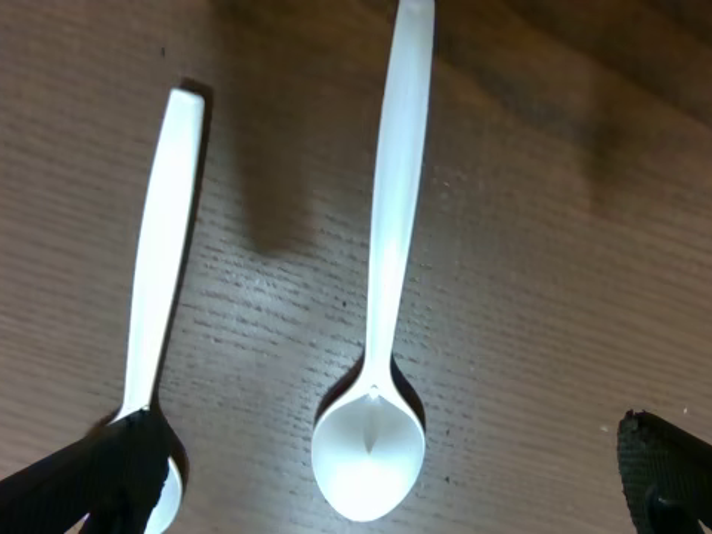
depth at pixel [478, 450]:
16.2 cm
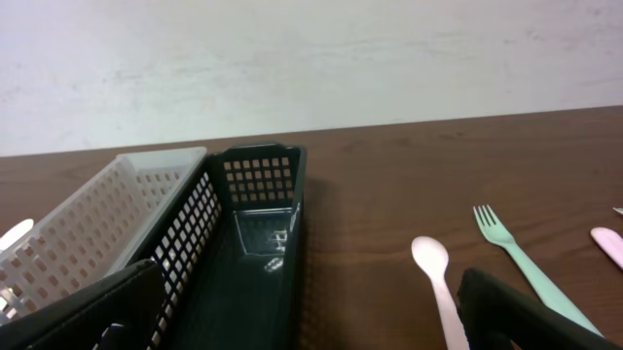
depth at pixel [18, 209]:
48.9 cm
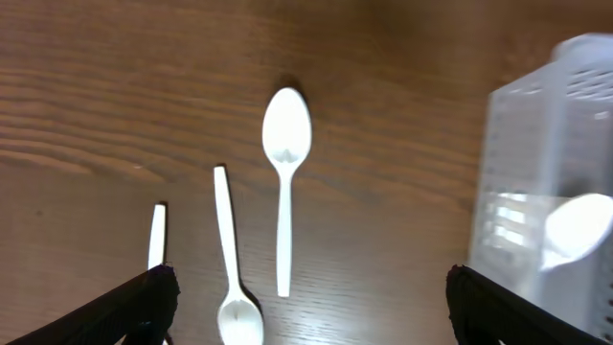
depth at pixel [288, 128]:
24.4 cm
